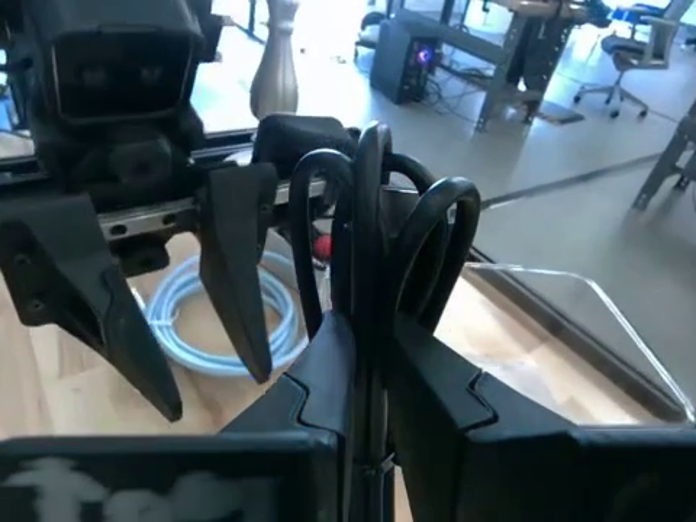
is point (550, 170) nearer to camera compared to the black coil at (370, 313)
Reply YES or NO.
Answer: NO
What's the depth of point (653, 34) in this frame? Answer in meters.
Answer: approximately 4.080 m
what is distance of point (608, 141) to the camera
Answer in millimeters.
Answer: approximately 3685 mm
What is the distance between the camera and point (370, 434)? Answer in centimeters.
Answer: approximately 10.3 cm
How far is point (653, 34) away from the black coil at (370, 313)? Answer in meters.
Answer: approximately 5.146 m
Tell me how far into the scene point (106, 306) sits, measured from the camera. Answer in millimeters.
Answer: approximately 142 mm
